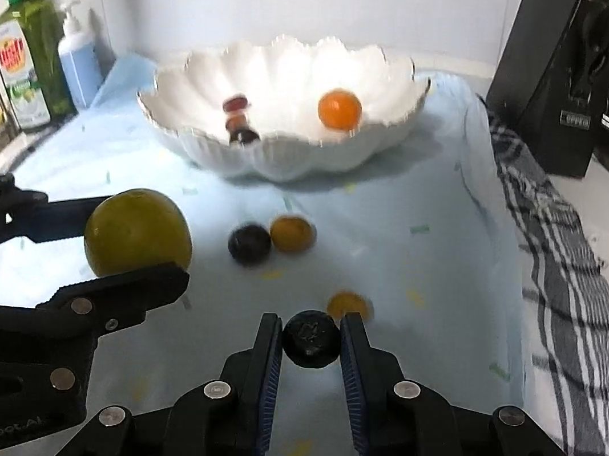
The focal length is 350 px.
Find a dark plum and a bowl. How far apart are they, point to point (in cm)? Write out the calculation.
Dark plum: pixel (249, 244), depth: about 21.9 cm
Bowl: pixel (350, 155), depth: about 24.9 cm
Gap across the image: about 9.2 cm
Depth gap = 24.9 - 21.9 = 3.0 cm
Straight-line distance = sqrt(gap across the image^2 + depth gap^2) = sqrt(9.2^2 + 3.0^2) = 9.7 cm
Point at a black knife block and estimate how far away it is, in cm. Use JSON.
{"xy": [559, 86], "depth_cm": 25.5}
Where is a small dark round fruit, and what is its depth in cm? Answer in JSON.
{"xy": [310, 340], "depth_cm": 11.3}
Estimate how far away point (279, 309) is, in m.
0.201
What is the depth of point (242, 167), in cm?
25.3
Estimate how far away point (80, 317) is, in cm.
8.5
